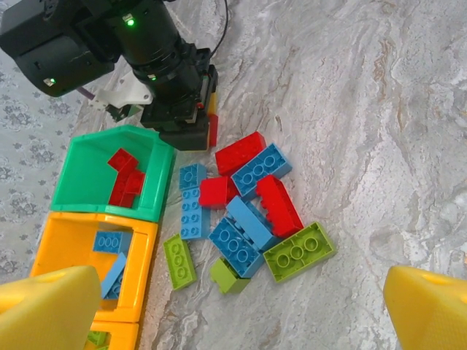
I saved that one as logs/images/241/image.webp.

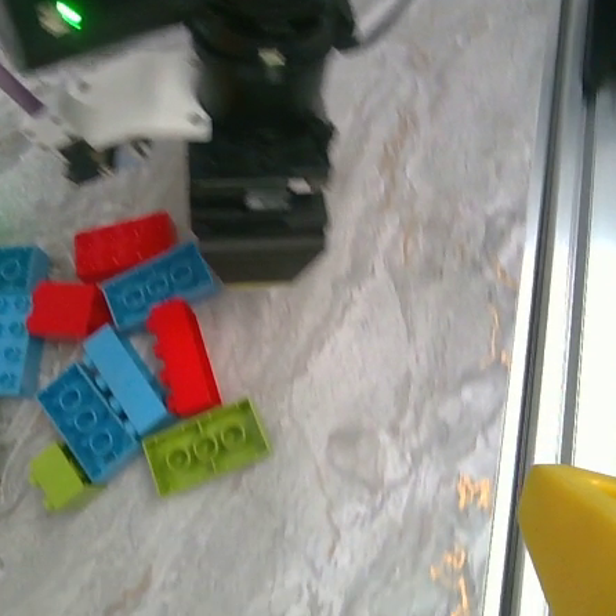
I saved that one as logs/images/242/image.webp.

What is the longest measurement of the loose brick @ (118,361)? 6.5 cm
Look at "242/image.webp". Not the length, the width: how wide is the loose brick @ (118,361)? 2.5 cm
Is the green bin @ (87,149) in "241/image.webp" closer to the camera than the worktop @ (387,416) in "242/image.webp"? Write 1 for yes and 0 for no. 0
